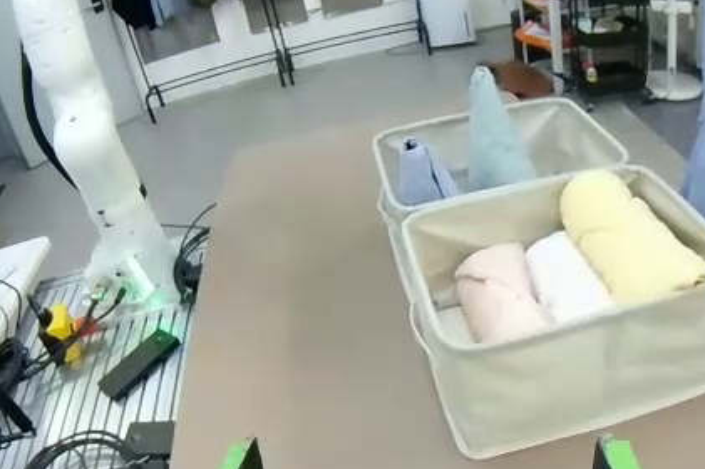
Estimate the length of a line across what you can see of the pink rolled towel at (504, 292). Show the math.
True size ≈ 7.9 cm
Edges: (461, 307), (531, 283)
Size in pixels = √((531 - 461)² + (307 - 283)²) = 74 px
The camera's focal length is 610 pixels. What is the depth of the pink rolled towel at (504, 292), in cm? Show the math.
Distance from the camera = focal length · true size / size in pixels = 610 · 7.9 / 74 = 65.1 cm
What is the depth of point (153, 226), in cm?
104.9
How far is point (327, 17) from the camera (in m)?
4.08
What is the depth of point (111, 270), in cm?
102.1
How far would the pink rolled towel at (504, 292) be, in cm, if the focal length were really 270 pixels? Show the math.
Distance from the camera = focal length · true size / size in pixels = 270 · 7.9 / 74 = 28.8 cm
